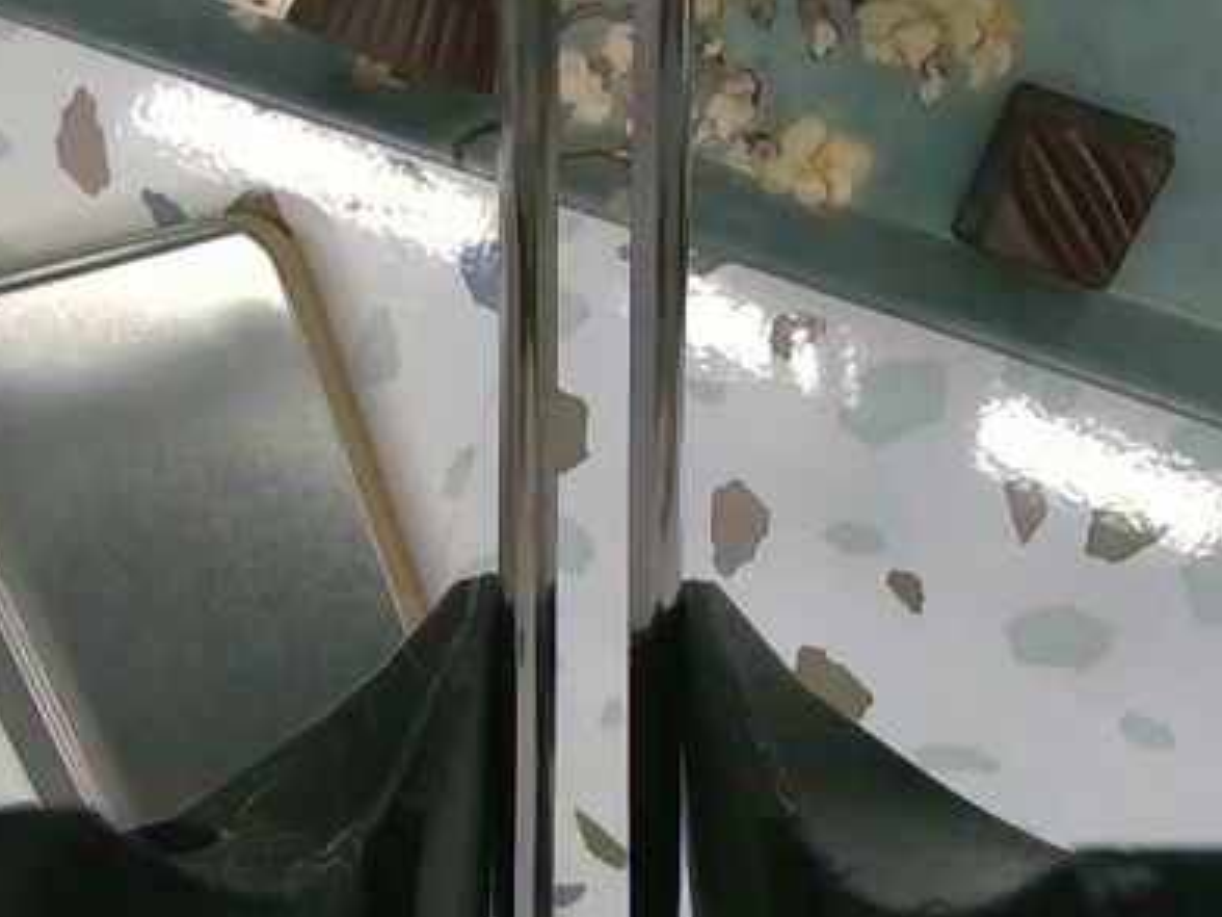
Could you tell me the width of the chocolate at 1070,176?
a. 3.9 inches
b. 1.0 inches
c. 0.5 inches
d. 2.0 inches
b
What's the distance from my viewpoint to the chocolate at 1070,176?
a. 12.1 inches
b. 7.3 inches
b
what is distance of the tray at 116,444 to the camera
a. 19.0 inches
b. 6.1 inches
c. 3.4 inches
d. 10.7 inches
d
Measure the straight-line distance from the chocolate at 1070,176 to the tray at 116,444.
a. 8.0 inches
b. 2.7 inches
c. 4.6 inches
a
